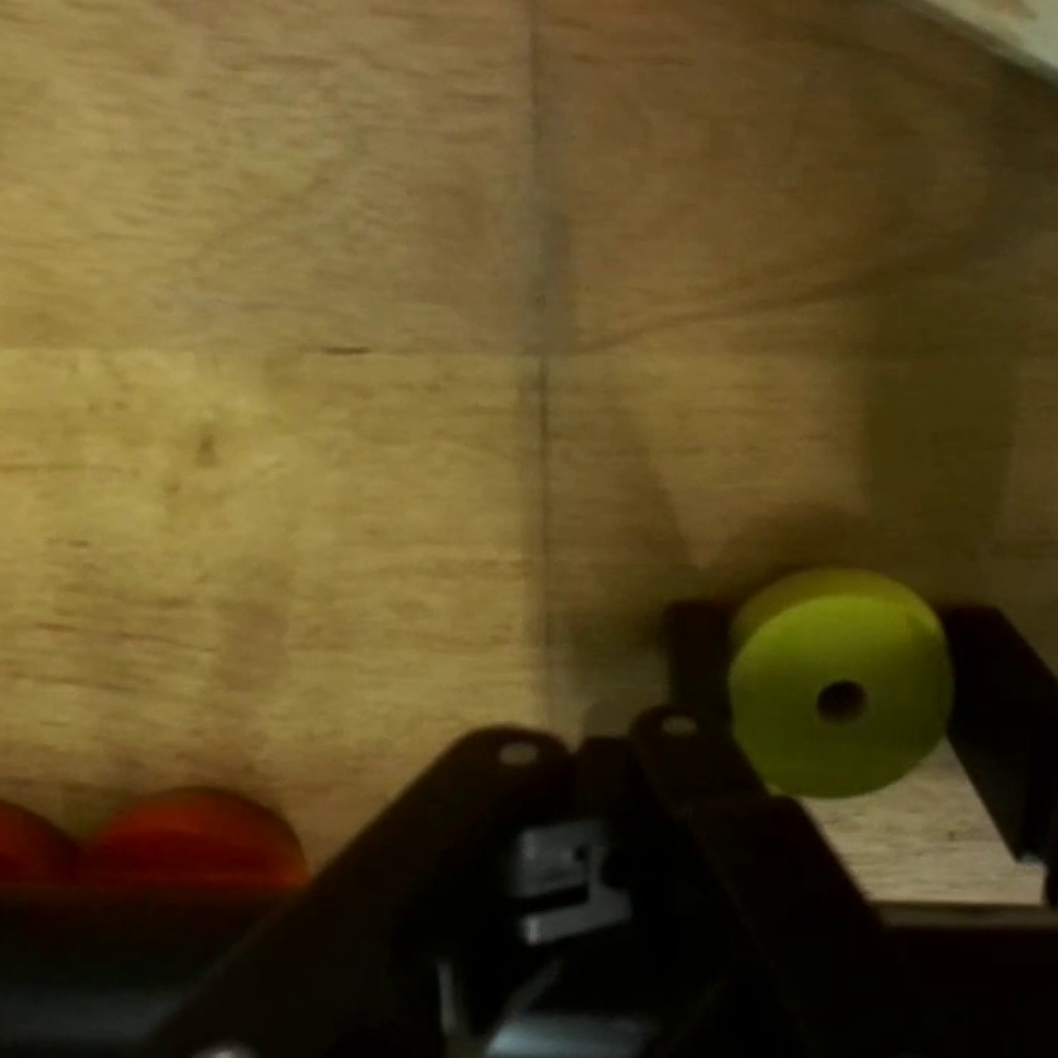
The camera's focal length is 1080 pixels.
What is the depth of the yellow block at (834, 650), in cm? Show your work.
True size ≈ 3.5 cm
Edges: (823, 567), (855, 795)
Apparent size = √((855 - 823)² + (795 - 567)²) = 230 px
Depth = focal length × true size / apparent size = 1080 × 3.5 / 230 = 16.4 cm
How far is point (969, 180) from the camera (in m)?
0.145
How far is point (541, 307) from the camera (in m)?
0.151
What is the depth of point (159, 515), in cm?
16.2
